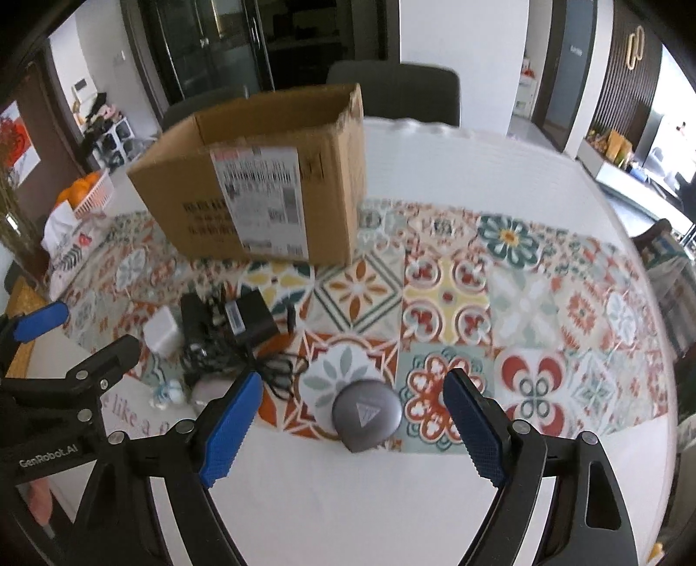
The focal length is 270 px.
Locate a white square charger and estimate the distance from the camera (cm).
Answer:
(161, 333), 22.7 cm

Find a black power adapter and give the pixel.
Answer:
(248,320)

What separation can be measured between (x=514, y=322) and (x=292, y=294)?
23.2 cm

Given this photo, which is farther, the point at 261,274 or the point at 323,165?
the point at 261,274

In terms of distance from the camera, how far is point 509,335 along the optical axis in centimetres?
23.3

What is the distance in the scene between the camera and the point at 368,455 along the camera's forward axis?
0.191 metres

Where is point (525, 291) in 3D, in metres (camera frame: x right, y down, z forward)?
(0.195, -0.010, 0.255)

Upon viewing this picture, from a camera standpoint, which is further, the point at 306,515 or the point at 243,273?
the point at 243,273

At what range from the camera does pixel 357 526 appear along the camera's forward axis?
0.522ft

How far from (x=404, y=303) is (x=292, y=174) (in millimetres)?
157

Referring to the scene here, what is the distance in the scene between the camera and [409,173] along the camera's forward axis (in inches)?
14.65

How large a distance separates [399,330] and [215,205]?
0.211 m

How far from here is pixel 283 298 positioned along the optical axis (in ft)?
0.892

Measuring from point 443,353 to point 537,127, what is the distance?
3.658 meters

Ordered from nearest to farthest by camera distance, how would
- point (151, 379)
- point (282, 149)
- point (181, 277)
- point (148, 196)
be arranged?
point (282, 149), point (148, 196), point (151, 379), point (181, 277)

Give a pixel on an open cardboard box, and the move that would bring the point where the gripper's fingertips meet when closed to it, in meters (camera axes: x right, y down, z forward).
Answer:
[261, 192], offset (-0.076, -0.126, 0.072)

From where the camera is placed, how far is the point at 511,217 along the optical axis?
0.315m

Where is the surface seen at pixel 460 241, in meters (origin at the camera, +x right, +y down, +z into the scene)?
(0.129, -0.070, 0.296)

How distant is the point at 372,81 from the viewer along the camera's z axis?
1.779ft

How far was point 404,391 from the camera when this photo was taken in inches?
8.52
